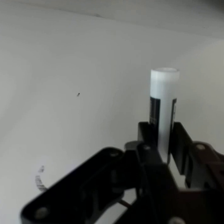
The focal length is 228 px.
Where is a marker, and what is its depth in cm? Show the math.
Pixel: (164, 84)
Opposite edges: (149, 112), (174, 115)
Size in pixels = √((174 − 149)² + (115 − 112)²) = 25 px
True size ≈ 1.7 cm
Depth = focal length × true size / size in pixels = 228 × 1.7 / 25 = 15.5 cm
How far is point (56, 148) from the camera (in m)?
0.232
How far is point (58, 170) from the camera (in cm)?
21.4
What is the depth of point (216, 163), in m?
0.105
